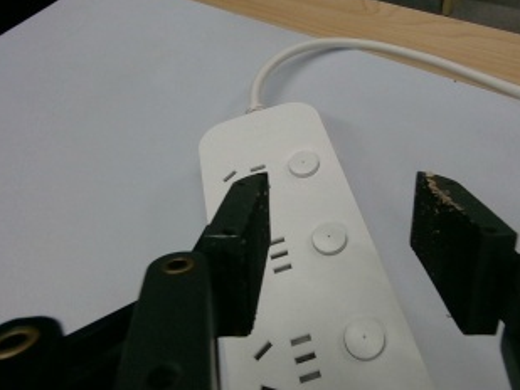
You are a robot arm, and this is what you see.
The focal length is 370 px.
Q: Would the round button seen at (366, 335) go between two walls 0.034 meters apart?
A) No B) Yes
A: B) Yes
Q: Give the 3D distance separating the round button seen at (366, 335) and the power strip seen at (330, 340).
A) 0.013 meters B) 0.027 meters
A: A) 0.013 meters
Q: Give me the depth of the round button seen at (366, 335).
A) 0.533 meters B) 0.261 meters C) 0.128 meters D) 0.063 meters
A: C) 0.128 meters
